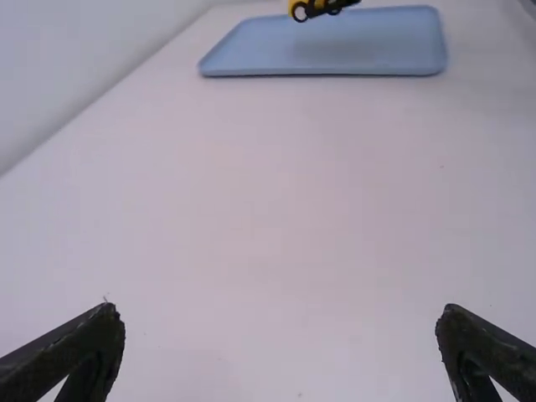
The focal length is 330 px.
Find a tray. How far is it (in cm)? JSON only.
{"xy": [368, 59], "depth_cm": 48.5}
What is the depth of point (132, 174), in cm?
35.9
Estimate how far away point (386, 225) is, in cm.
26.6
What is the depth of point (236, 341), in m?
0.214
